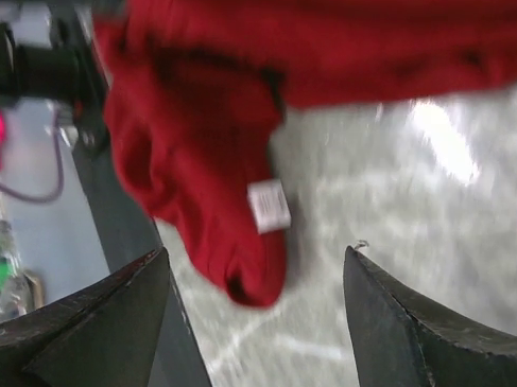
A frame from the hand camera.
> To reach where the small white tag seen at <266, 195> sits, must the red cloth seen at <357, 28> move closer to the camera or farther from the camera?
Farther
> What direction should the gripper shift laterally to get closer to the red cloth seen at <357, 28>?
Right
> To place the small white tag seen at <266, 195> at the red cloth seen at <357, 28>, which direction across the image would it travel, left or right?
Right
